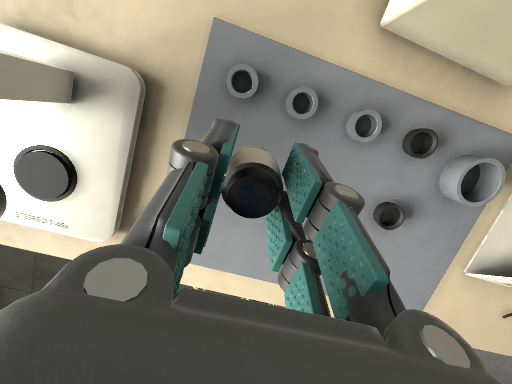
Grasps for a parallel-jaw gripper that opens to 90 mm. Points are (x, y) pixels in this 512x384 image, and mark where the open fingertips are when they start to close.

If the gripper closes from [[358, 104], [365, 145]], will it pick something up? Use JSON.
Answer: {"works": true}

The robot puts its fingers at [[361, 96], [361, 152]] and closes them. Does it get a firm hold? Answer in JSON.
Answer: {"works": true}

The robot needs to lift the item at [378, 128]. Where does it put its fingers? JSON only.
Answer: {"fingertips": [[357, 149], [366, 100]]}

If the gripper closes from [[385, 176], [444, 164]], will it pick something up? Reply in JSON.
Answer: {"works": false, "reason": "misses"}

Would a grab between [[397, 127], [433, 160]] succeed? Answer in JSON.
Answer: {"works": true}

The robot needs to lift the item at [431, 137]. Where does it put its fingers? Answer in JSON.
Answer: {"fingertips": [[409, 165], [423, 120]]}

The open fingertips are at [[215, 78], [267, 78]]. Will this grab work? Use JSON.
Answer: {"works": true}

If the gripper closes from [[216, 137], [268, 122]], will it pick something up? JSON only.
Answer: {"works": false, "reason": "misses"}

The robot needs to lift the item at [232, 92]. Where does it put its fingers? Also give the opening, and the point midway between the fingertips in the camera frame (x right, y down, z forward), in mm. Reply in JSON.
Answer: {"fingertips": [[218, 78], [265, 87]], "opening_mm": 57, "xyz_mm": [-16, -128, 300]}

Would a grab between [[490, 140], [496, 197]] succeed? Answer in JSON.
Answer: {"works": false, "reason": "slips"}

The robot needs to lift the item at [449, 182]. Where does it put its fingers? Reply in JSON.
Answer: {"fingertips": [[452, 207], [482, 148]]}

